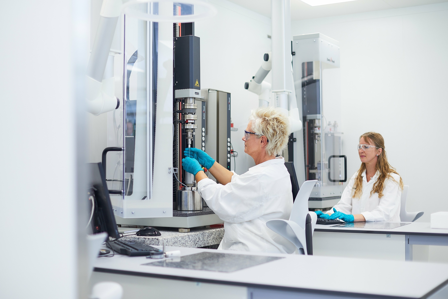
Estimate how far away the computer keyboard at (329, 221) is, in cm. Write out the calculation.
Opposite edges: (316, 221), (345, 222)
Actual span: about 20.2 cm
Span in pixels = sqrt((345 - 316)^2 + (222 - 221)^2) = 29 px
Focal length: about 420 px
Depth = focal length * actual span / span in pixels = 420 * 20.2 / 29 = 292.6 cm
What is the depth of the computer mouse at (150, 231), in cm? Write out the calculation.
Opposite edges: (136, 233), (160, 233)
Actual span: about 12.9 cm
Span in pixels = 160 - 136 = 24 px
Depth = focal length * actual span / span in pixels = 420 * 12.9 / 24 = 225.8 cm
